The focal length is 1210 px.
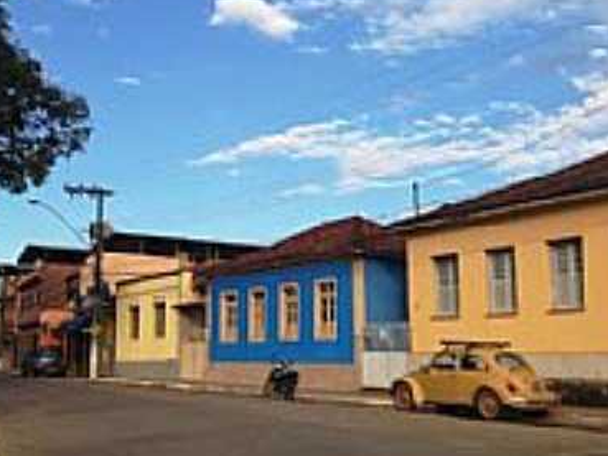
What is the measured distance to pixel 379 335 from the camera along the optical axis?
37.9m

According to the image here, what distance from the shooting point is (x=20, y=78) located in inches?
1216

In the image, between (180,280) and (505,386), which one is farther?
(180,280)

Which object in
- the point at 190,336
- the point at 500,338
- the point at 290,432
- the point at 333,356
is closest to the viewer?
the point at 290,432

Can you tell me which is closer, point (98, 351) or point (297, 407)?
point (297, 407)

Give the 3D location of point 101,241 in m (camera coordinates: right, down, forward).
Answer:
(-10.00, 0.65, 59.49)

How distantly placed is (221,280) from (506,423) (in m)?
24.9

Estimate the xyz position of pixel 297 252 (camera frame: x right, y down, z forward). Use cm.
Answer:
(-24, 89, 4361)

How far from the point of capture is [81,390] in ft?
131

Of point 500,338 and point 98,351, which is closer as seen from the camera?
point 500,338

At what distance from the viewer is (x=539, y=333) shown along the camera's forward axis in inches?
1256

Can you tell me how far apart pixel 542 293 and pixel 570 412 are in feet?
16.2

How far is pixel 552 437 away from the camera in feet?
68.7

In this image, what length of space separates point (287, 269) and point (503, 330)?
40.2ft

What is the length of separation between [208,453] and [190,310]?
35.1m

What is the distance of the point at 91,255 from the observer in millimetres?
73539

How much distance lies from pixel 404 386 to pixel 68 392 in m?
13.9

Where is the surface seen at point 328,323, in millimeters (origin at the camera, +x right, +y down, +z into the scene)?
(829, 3219, 40985)

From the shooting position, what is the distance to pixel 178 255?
7283cm

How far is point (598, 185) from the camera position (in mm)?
30147

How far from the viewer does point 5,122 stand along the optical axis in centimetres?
3088

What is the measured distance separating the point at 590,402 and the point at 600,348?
5.66 feet

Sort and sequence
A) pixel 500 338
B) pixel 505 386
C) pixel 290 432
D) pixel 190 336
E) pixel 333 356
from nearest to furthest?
pixel 290 432
pixel 505 386
pixel 500 338
pixel 333 356
pixel 190 336
